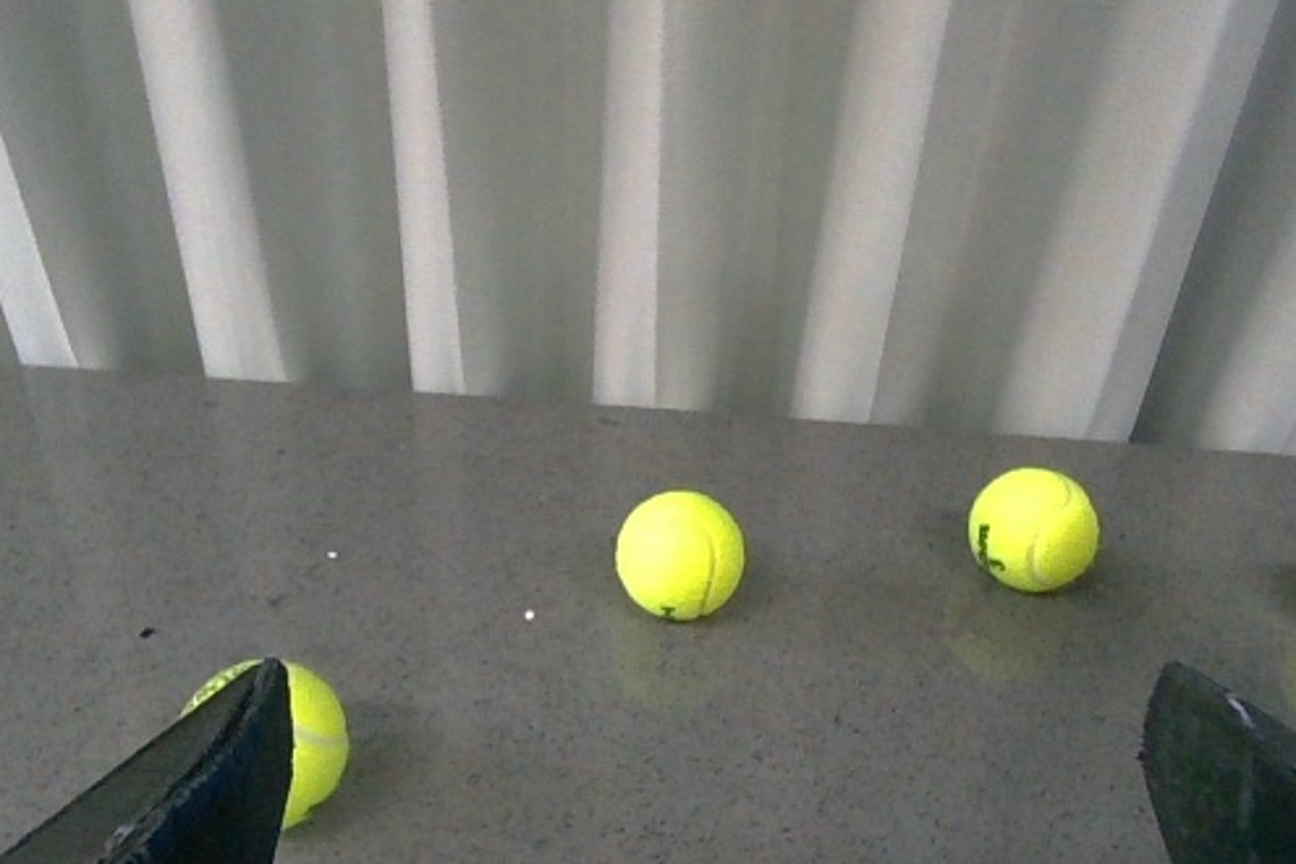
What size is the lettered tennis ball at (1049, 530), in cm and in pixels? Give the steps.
Actual span ≈ 6.7 cm
Edge pixels: (970, 530), (1098, 530)
Span in the image = 1098 − 970 = 128 px
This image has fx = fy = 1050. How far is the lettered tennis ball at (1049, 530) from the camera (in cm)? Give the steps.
Distance = focal length × actual span / span in the image = 1050 × 6.7 / 128 = 55.0 cm
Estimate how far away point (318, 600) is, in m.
0.560
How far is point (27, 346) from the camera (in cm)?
78.6
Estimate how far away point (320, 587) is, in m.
0.569
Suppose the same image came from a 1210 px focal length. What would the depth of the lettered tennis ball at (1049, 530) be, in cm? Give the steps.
Distance = focal length × actual span / span in the image = 1210 × 6.7 / 128 = 63.3 cm
